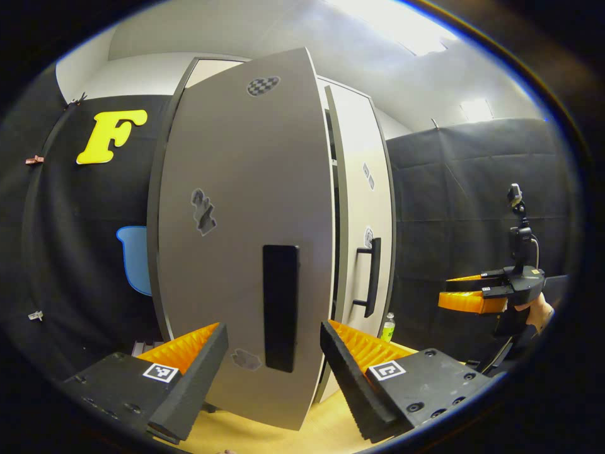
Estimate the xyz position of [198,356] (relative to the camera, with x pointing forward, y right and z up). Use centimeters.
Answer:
(7.9, -5.4, -8.3)

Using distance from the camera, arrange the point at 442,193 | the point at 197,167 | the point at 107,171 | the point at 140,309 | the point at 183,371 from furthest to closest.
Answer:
1. the point at 442,193
2. the point at 140,309
3. the point at 107,171
4. the point at 197,167
5. the point at 183,371

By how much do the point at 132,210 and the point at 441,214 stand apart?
5.138 feet

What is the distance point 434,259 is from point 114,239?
1.623 meters

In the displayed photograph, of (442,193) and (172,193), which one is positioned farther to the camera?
(442,193)

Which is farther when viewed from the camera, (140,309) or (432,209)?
(432,209)

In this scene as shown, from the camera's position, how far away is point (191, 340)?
95 mm

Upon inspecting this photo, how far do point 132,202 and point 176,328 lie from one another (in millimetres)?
669

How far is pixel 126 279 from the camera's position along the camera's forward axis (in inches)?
22.80

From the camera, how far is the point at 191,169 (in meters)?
0.259

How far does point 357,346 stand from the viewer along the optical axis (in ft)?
0.325

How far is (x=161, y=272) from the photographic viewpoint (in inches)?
11.02

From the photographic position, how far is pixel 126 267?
58.5 centimetres

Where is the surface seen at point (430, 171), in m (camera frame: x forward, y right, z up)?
(1.021, 0.806, 0.379)

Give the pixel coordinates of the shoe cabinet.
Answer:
[354,125]

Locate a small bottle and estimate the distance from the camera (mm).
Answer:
[387, 326], 757 mm

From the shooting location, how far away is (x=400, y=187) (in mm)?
1187

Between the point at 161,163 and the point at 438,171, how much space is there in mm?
1318

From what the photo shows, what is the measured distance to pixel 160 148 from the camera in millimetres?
279
